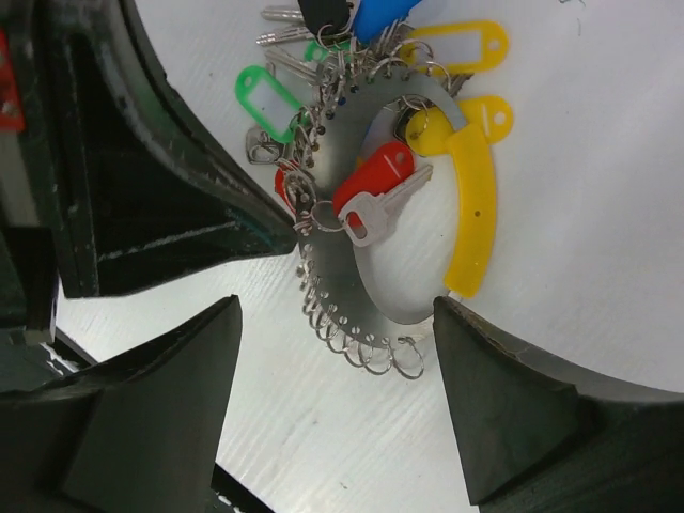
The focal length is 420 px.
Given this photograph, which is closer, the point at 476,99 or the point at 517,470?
the point at 517,470

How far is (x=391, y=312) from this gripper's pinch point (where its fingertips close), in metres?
0.074

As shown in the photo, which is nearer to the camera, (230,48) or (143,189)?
(143,189)

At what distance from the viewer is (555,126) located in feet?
0.623

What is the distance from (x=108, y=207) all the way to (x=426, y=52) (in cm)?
15.7

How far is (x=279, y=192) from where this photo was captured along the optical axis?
0.723 ft

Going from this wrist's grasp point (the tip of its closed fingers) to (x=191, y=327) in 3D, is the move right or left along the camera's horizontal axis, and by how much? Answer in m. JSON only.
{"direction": "left", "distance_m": 0.038}

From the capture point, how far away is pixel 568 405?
6.1cm

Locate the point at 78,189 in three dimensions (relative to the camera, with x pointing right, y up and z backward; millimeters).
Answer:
(-66, 17, -103)

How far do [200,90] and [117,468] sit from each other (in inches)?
8.23

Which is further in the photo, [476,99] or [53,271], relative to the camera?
[476,99]

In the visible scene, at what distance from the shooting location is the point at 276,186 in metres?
0.221

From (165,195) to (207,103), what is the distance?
0.383 feet

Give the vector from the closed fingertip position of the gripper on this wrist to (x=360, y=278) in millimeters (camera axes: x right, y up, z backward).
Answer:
(12, 6, -69)

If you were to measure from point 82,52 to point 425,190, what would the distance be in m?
0.155

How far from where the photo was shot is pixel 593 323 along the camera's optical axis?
0.195 metres

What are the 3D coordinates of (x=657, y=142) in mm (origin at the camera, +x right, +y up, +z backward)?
(139, 51, -181)

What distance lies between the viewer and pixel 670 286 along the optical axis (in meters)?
0.186

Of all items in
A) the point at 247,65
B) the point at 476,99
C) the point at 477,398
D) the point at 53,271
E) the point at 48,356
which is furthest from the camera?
the point at 48,356

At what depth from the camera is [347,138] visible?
199 millimetres

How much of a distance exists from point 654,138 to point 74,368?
347 millimetres

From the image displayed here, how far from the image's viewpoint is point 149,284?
0.151 metres

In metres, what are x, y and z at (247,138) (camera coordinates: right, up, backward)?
(-0.051, 0.065, -0.225)

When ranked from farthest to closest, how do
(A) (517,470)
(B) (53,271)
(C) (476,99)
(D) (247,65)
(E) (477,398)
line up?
(D) (247,65) > (C) (476,99) > (B) (53,271) > (E) (477,398) > (A) (517,470)

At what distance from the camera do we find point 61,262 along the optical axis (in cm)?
12.1

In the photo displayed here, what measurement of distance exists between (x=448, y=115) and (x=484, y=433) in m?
0.146

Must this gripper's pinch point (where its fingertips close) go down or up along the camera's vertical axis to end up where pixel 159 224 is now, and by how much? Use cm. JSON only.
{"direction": "up", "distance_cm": 2.8}
